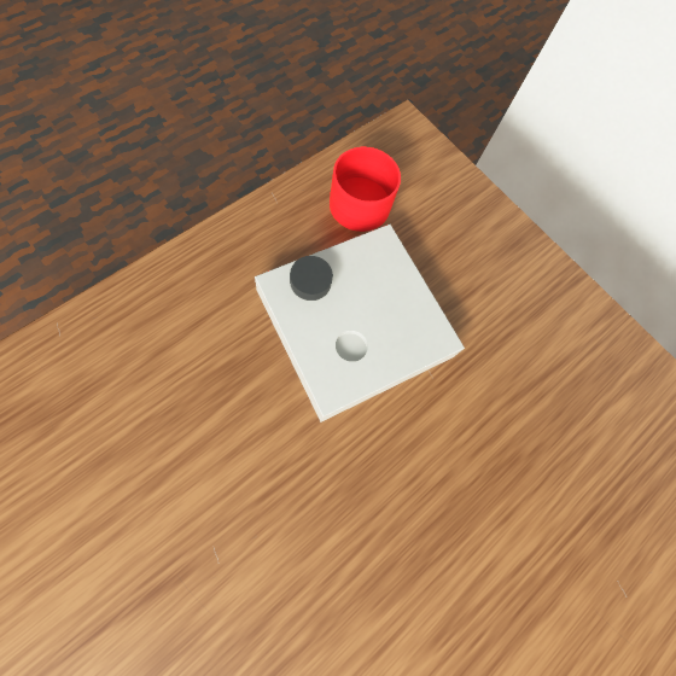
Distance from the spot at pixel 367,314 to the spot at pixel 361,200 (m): 0.095
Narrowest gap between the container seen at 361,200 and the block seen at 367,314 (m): 0.013
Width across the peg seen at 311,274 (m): 0.033
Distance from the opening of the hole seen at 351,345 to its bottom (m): 0.007
